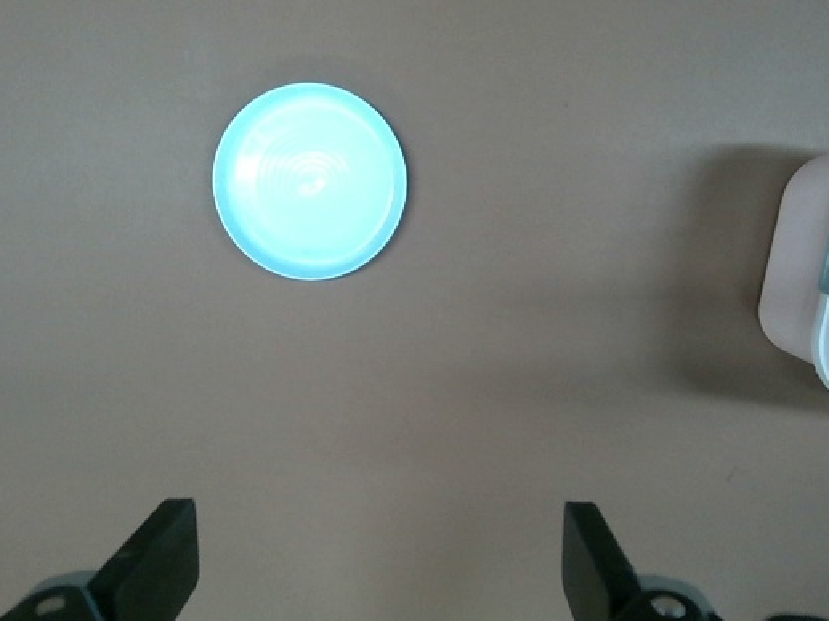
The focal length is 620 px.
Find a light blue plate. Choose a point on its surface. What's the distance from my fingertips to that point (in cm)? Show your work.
Where the fingertips would meet: at (379, 537), depth: about 16.4 cm
Light blue plate: at (308, 159), depth: about 60.3 cm
Forward = object depth - fingertip depth = 60.3 - 16.4 = 43.9 cm
Right of the fingertips: about -9.6 cm
Down from the fingertips: about -20.0 cm
Straight-line distance = sqrt(forward^2 + right^2 + down^2) = sqrt(43.9^2 + (-9.6)^2 + (-20.0)^2) = 49.2 cm
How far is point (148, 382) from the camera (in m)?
0.637
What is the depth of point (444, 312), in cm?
62.8
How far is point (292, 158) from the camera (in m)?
0.602
